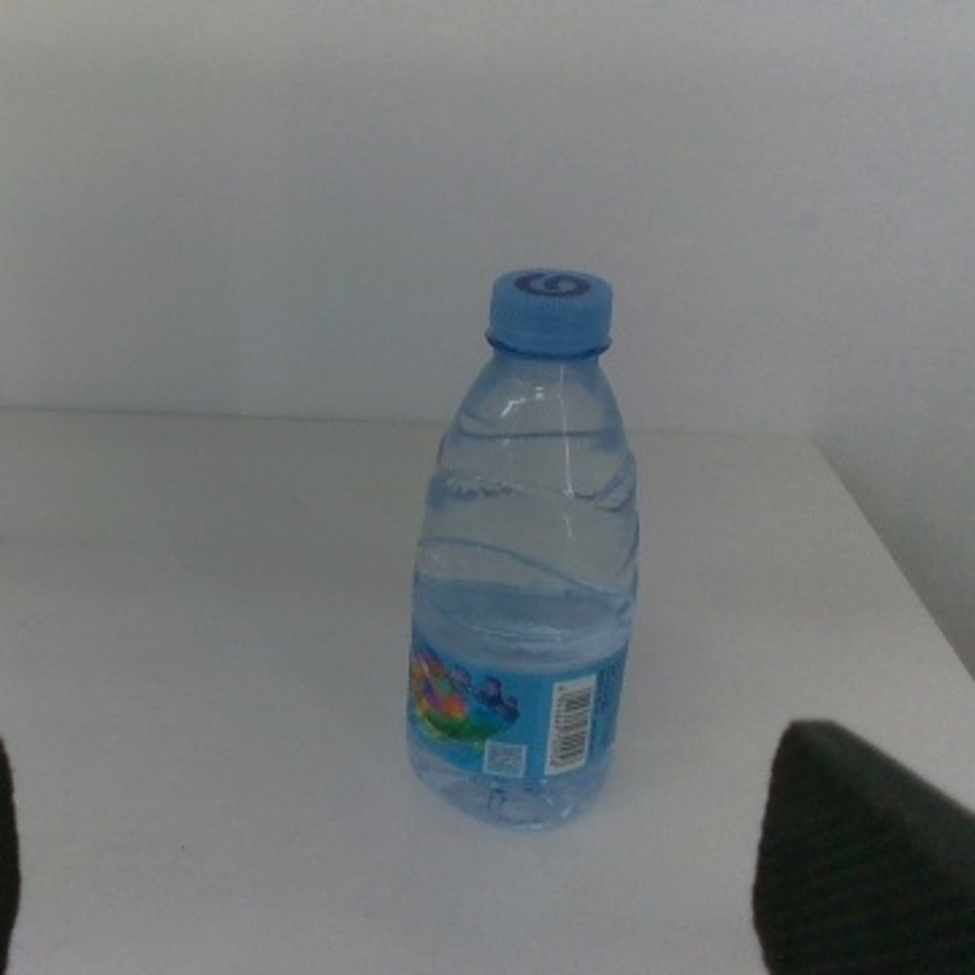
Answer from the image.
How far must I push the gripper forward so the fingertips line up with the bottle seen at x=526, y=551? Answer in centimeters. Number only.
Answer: 21.4
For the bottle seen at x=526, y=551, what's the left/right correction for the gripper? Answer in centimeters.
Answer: right 4.9
